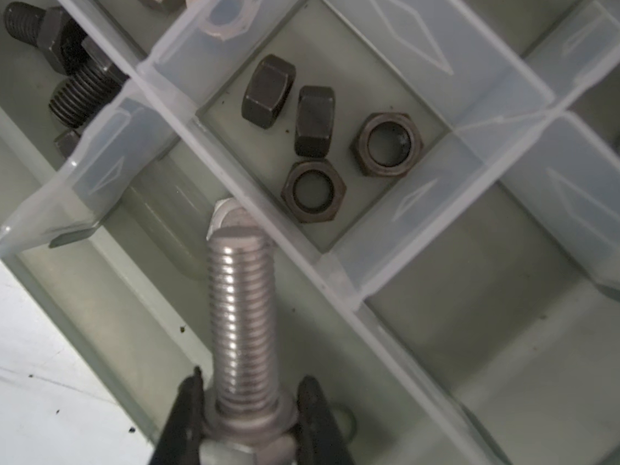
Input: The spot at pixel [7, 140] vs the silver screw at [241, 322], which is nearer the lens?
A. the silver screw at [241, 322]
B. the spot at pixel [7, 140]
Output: A.
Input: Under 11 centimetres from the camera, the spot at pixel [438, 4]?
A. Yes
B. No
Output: A.
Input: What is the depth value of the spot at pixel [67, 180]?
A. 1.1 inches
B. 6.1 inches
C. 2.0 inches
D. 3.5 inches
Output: D.
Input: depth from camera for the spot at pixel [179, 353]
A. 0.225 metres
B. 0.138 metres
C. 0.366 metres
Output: B.
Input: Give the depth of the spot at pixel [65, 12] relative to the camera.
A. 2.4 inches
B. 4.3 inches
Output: B.
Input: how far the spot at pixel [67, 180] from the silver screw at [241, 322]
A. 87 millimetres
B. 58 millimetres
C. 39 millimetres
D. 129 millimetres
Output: B.
